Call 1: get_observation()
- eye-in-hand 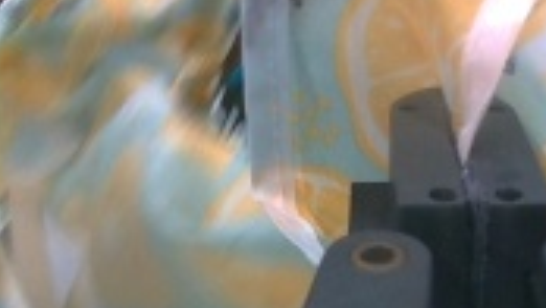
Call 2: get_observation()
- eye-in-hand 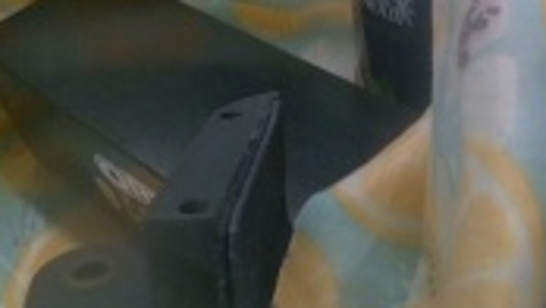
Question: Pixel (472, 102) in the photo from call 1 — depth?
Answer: 9.5 cm.

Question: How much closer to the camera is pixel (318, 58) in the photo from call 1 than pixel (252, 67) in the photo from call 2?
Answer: 3.5 cm.

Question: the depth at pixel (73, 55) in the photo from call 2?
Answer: 19.3 cm.

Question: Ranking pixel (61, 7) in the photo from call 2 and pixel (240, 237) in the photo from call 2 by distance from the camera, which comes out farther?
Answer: Pixel (61, 7) in the photo from call 2.

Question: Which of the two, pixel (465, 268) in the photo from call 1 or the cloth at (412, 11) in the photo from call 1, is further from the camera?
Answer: The cloth at (412, 11) in the photo from call 1.

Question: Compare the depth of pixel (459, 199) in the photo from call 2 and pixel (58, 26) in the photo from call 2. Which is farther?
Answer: Pixel (58, 26) in the photo from call 2.

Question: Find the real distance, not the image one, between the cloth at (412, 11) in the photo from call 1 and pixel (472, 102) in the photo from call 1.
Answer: 3.8 cm.

